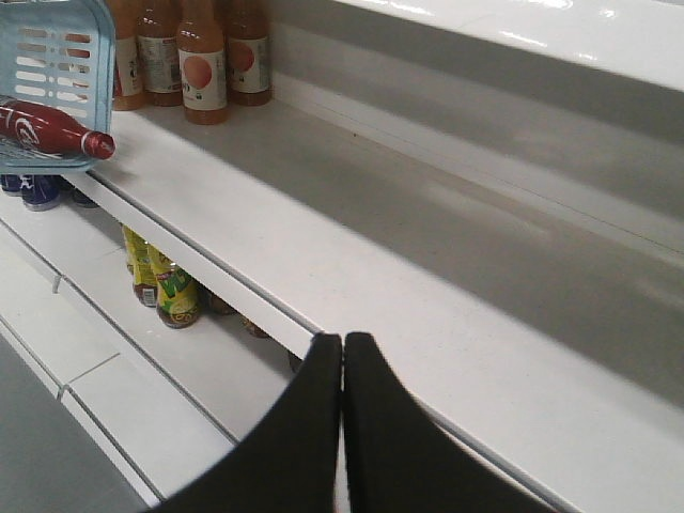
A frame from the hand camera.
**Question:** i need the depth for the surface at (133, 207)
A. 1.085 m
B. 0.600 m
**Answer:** B.

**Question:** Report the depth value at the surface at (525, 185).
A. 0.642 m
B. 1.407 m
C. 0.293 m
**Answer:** A.

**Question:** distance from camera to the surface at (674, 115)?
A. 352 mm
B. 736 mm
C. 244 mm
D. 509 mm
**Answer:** D.

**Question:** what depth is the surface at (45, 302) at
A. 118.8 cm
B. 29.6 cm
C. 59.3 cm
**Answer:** A.

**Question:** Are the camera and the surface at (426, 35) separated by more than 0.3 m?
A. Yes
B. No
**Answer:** A.

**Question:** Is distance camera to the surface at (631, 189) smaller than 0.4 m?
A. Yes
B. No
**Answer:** B.

